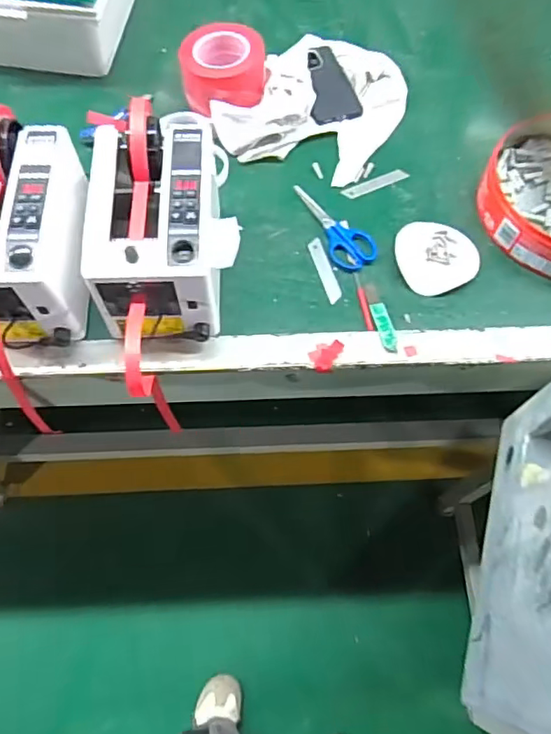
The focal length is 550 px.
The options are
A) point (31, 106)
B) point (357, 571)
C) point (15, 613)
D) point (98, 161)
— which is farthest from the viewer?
point (357, 571)

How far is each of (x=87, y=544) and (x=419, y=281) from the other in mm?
864

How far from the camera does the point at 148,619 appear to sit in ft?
3.78

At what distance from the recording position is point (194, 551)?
1181 millimetres

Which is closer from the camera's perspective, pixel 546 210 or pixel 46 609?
pixel 546 210

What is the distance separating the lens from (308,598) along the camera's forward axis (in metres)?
1.22

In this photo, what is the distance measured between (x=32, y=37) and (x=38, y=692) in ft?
3.80

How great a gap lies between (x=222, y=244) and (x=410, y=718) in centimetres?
100.6

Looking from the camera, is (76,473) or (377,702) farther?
(76,473)

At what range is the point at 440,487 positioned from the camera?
122.4 cm

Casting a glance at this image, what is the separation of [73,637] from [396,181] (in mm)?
1057

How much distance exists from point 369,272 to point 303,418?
50.8 cm

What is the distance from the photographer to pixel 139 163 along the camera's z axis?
2.022 ft

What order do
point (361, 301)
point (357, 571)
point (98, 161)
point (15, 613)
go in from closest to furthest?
point (98, 161) < point (361, 301) < point (15, 613) < point (357, 571)

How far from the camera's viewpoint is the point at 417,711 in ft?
3.64

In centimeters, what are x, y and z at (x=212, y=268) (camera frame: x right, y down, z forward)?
(-8.2, -12.9, 72.1)

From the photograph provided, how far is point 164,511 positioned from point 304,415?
360mm

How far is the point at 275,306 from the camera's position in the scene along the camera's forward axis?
71.2 cm

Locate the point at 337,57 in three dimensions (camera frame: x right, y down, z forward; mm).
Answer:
(97, -483, 862)

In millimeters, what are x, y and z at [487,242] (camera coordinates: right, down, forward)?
(292, -172, 761)

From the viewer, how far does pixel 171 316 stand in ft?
2.12

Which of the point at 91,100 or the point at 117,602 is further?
the point at 117,602

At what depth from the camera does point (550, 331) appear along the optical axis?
0.67 meters
